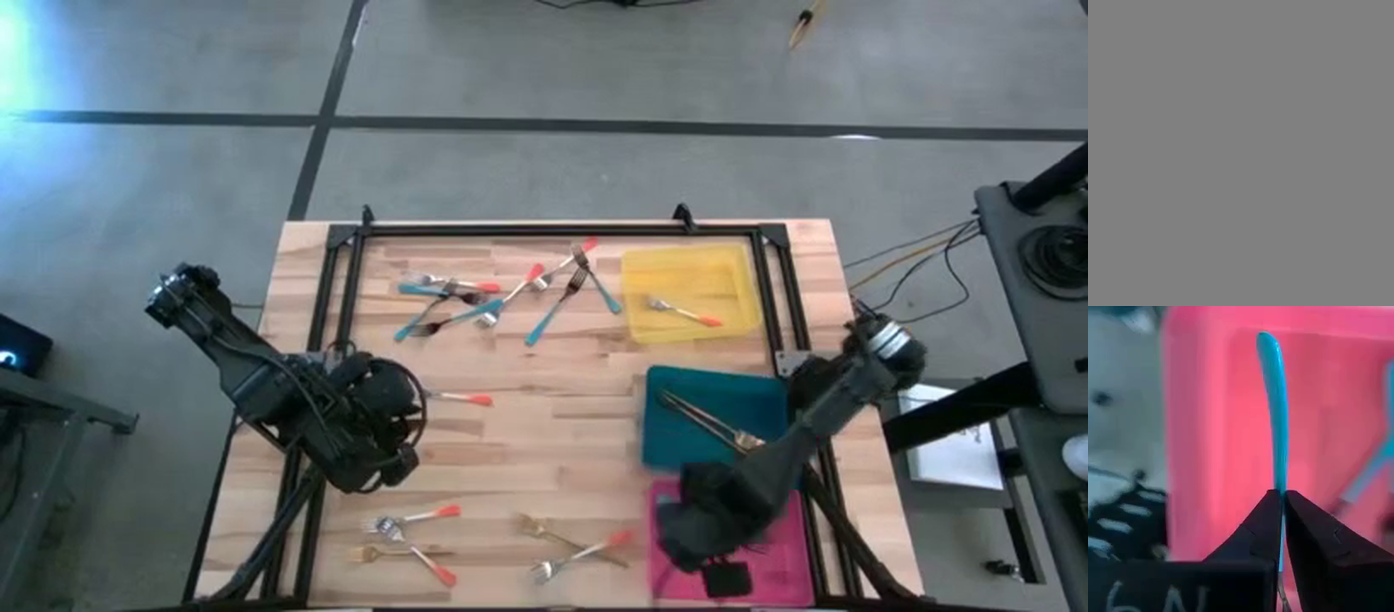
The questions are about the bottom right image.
Operator: Is the flat pink rectangular tray at (x=1213, y=433) more remote from the camera than the surface at (x=1360, y=386)?
Robot: Yes
Operator: Is the surface at (x=1327, y=595) more remote from the camera than the surface at (x=1356, y=340)?
Robot: No
Operator: Is the surface at (x=1255, y=529) more remote from the camera than the surface at (x=1303, y=320)?
Robot: No
Operator: Measure how far the flat pink rectangular tray at (x=1213, y=433) and the surface at (x=1255, y=529) are from each other. Use cm. No need to be exact. Write numbers in words.
Robot: Seventeen centimetres
Operator: Camera-to-surface at (x=1211, y=398) range (cm)? No need to be exact. Write numbers in words.
Robot: Twenty-two centimetres
Operator: Find the depth of the surface at (x=1360, y=484). Use cm. No need to be exact. Write numbers in words.
Robot: Twenty-one centimetres
Operator: What's the straight distance from the surface at (x=1303, y=320) over to the surface at (x=1360, y=484) (cm)? No need to be exact. Write numbers in words.
Robot: Thirteen centimetres
